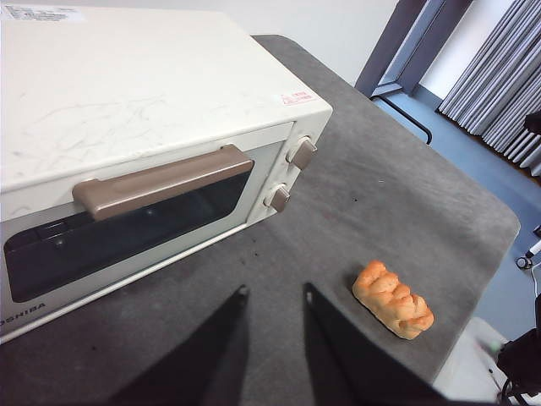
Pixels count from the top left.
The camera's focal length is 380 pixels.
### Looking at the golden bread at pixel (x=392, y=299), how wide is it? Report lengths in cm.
Something like 5.8cm.

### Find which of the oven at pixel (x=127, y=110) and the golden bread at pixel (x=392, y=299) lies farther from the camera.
It would be the golden bread.

